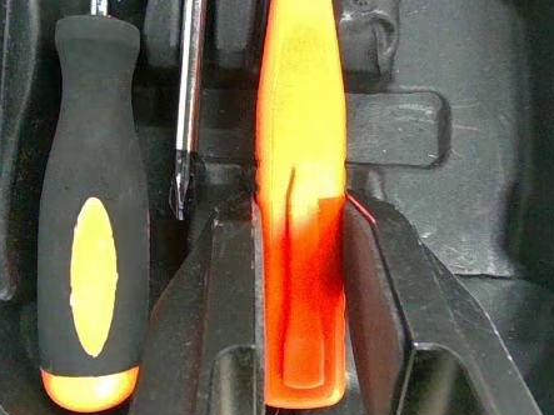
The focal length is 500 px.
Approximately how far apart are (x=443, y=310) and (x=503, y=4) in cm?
9.1

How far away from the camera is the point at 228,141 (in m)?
0.116

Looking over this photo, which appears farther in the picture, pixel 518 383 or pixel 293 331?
pixel 293 331

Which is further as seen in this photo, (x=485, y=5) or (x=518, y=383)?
(x=485, y=5)

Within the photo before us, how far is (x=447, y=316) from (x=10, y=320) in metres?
0.091

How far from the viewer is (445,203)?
12.0 centimetres

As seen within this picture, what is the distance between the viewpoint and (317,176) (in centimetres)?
8.9

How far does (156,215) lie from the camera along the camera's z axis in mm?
116

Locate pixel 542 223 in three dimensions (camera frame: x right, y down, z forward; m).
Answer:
(0.061, 0.004, 0.116)

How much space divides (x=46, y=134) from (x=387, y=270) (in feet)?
0.272

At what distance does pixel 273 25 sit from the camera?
93 mm

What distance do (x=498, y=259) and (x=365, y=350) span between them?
0.062m

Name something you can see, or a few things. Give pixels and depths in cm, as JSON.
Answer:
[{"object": "slim all-orange small screwdriver", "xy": [299, 105], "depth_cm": 9.1}, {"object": "black-and-orange screwdriver", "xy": [90, 256], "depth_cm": 9.8}]

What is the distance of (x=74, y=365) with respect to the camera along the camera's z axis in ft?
0.324

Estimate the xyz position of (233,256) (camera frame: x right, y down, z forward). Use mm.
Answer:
(-7, 7, 74)

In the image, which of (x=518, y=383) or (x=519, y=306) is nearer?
(x=518, y=383)

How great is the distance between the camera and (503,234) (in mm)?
121

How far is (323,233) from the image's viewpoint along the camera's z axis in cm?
8.9
